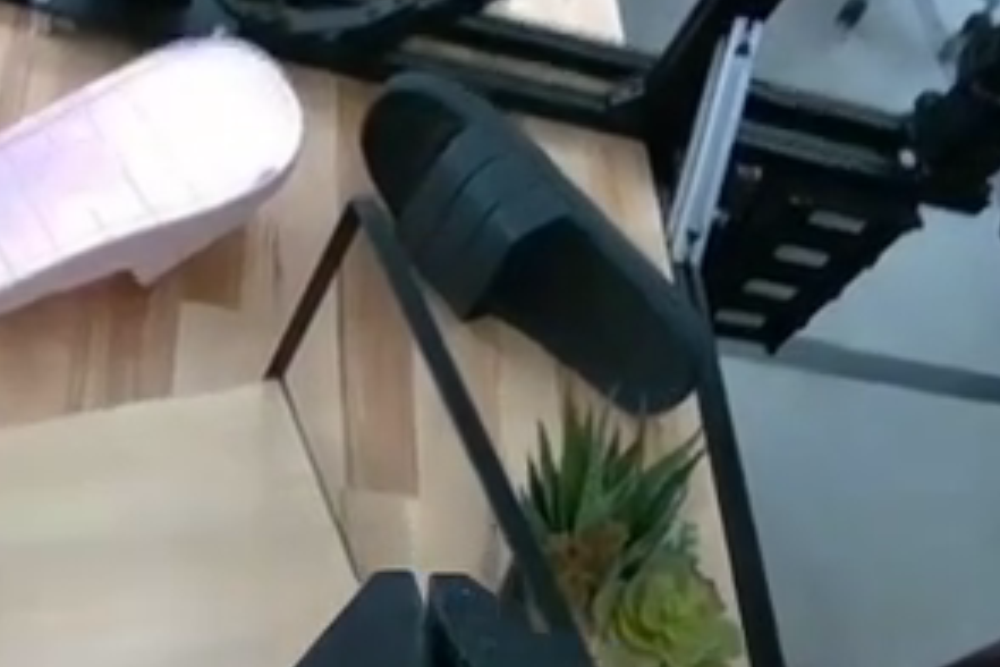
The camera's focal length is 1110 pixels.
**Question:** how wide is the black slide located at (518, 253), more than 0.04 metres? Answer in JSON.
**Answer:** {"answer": true}

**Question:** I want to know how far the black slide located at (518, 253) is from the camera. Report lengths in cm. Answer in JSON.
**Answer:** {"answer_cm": 59.3}

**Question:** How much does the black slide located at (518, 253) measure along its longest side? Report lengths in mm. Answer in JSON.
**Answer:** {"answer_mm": 237}

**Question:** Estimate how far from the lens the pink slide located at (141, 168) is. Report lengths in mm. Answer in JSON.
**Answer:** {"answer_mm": 560}

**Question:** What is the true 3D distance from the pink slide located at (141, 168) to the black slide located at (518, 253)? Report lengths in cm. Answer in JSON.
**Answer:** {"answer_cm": 20.3}

